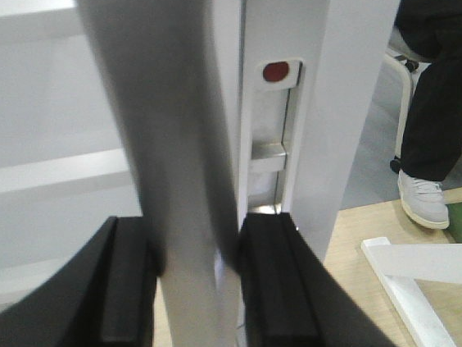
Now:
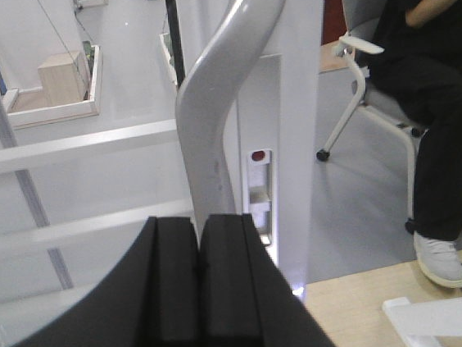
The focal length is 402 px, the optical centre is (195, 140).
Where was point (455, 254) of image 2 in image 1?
[441, 195]
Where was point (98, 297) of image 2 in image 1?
on the gripper
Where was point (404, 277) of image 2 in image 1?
[385, 217]
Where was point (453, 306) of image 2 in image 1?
[439, 252]
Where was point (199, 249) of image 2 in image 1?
on the gripper
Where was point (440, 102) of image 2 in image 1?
[449, 32]
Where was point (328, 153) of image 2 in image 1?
hidden
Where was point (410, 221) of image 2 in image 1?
[396, 159]
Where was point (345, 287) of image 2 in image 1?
hidden
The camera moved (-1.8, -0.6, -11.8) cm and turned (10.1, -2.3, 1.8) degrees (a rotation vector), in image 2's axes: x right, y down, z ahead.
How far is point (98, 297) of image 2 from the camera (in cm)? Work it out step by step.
In image 1: it moves with the camera, so can't triangulate
Depth ≈ 8.1 cm
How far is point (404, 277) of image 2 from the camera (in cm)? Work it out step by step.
In image 1: (385, 217)
Lens distortion: small
With the camera's turn undone = (385, 217) rotated by (-10.1, 2.3, -1.8) degrees = (419, 289)
Disparity in x = 419 − 404 = 15 px
Pixels from centre = 419 − 195 = 224 px
Depth = (focal length × move right − pixels from centre × move ahead) ÷ disparity = (402 × (-1.8) − 224 × (-11.8)) ÷ 15 = (-723.6 − (-2643.2)) ÷ 15 = 1919.6 ÷ 15 = 128.0 cm
